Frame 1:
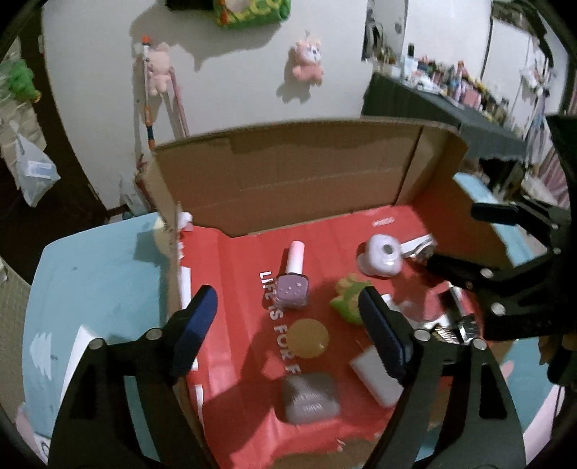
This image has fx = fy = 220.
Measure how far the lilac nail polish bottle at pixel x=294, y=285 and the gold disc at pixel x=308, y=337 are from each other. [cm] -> 5.2 cm
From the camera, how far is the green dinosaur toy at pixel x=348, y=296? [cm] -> 18.4 cm
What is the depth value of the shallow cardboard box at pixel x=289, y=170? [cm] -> 21.3 cm
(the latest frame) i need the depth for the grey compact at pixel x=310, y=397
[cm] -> 14.1 cm
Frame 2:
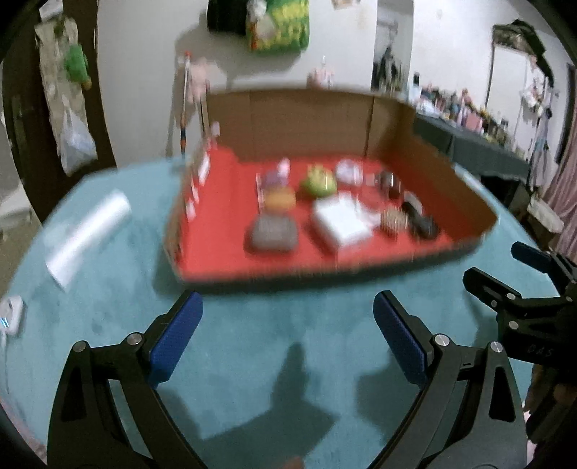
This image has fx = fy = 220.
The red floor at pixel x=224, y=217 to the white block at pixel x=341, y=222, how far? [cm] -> 12.7 cm
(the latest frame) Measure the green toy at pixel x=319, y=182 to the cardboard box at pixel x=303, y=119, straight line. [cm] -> 14.1 cm
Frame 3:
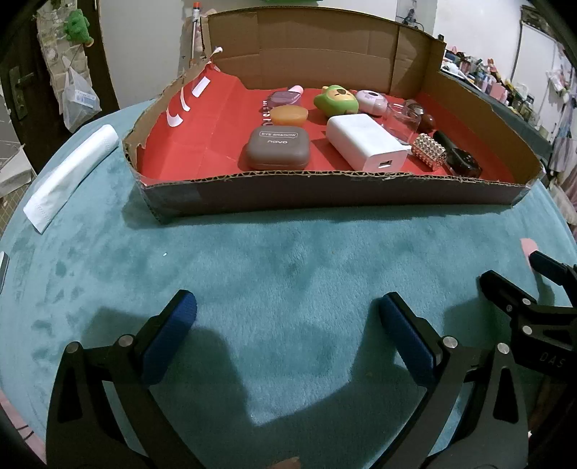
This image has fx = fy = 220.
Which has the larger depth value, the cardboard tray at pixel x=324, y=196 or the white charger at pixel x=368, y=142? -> The white charger
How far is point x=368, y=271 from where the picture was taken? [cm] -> 11.7 cm
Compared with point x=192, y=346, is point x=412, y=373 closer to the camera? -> Yes
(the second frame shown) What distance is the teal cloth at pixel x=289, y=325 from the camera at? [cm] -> 16.7 cm
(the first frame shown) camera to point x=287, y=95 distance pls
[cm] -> 103.5 cm
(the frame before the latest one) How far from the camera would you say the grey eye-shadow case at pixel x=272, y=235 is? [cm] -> 21.3 cm
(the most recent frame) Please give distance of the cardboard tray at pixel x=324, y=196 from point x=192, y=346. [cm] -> 10.8 cm
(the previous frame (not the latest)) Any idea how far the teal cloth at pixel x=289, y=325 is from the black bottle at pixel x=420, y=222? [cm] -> 19.5 cm
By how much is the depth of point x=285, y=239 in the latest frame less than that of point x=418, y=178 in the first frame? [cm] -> 13.7 cm
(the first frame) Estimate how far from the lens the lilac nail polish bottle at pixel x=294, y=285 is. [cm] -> 20.7 cm
